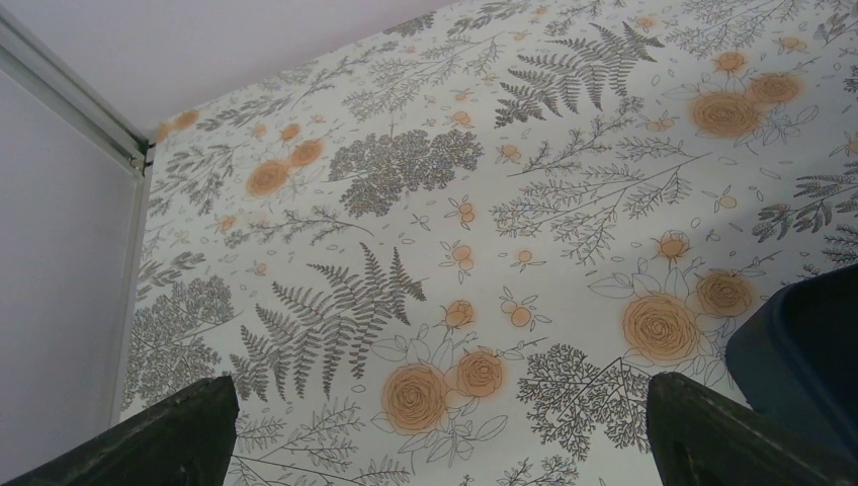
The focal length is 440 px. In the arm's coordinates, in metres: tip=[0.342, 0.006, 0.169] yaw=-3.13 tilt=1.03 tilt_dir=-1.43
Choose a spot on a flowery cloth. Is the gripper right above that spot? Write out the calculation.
Flowery cloth: at (481, 223)
Where the gripper would land: (508, 474)
Error right in the image ≈ -0.003 m
Error up in the image ≈ 0.158 m
Image right, in the arm's axes = (cos(yaw), sin(yaw)) = (cos(-3.13), sin(-3.13)) = (-1.000, -0.012)
Image up, in the arm's axes = (-sin(yaw), cos(yaw)) = (0.012, -1.000)
Move = error right × image right + error up × image up = -0.003 × (-1.000, -0.012) + 0.158 × (0.012, -1.000) = (0.005, -0.158) m
Goal = tip + move = (0.342, 0.006) + (0.005, -0.158) = (0.347, -0.152) m
Length of the move = √(0.005² + (-0.158)²) = 0.158 m
Lined up (within 0.02 m)? 0.158 ≥ 0.02, so no
